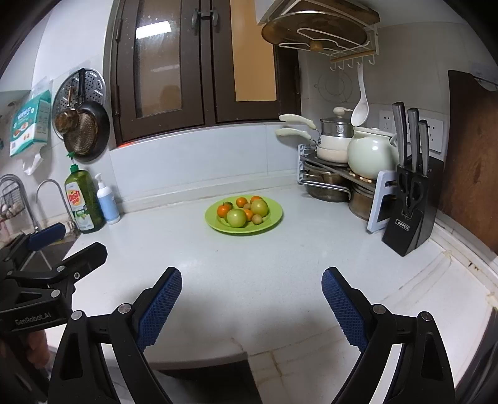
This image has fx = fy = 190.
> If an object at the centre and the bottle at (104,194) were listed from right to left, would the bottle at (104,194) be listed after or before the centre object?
After
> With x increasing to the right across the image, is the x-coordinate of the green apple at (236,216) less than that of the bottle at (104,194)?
No
